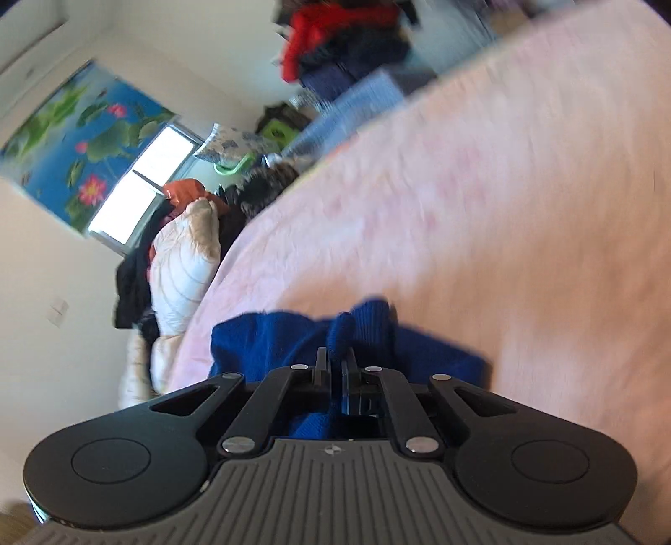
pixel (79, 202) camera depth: 157cm.
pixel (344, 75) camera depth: 116cm.
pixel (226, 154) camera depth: 193cm.
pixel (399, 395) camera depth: 8cm.
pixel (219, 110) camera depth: 231cm.
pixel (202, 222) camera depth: 67cm.
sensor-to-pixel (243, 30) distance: 172cm.
